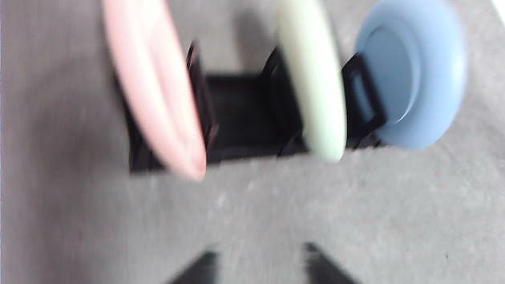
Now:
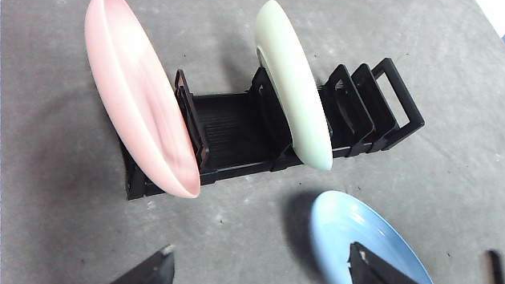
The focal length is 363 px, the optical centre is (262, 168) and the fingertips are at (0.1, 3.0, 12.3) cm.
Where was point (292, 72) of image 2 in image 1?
[313, 54]
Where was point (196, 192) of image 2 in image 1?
[202, 171]
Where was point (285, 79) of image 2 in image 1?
[305, 61]
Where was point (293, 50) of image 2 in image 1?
[316, 31]
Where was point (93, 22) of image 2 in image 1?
out of view
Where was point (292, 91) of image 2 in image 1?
[311, 73]
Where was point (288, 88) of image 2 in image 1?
[308, 70]
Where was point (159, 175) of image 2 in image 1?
[170, 150]
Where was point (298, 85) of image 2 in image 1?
[318, 68]
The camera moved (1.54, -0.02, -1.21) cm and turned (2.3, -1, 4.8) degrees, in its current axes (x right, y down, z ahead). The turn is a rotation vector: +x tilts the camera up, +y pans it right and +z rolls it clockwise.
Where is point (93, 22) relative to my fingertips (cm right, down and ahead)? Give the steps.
In image 1: out of view, so can't triangulate
Depth by eye ≈ 26.4 cm
Right of the camera = (x − centre x) × depth / focal length = (93 − 262) × 26.4 / 363 = -12.3 cm
Down from the camera = (y − centre y) × depth / focal length = (22 − 168) × 26.4 / 363 = -10.6 cm
From the fingertips = (right, down, depth) − fingertips = (-12.3, -10.6, 26.4) − (0.1, 3.0, 12.3) = (-12.4, -13.6, 14.1) cm
Between the fingers? no
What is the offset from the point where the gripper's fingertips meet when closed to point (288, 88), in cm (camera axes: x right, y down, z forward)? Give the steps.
In image 1: (308, 70)
Lens distortion: small
With the camera's turn undone = (308, 70) rotated by (-2.3, 1, -4.8) degrees = (306, 82)
Disparity in x = 306 − 288 = 18 px
Pixels from centre = 306 − 262 = 44 px
Depth = (focal length × move right − pixels from centre × move ahead) / disparity = (363 × 1.54 − 44 × (-1.21)) / 18 = (559.02 − (-53.24)) / 18 = 612.26 / 18 = 34.0 cm
Right of the camera = (x − centre x) × depth / focal length = (288 − 262) × 34.0 / 363 = 2.4 cm
Down from the camera = (y − centre y) × depth / focal length = (88 − 168) × 34.0 / 363 = -7.5 cm
From the fingertips = (right, down, depth) − fingertips = (2.4, -7.5, 34.0) − (0.1, 3.0, 12.3) = (2.3, -10.5, 21.7) cm
Between the fingers? no
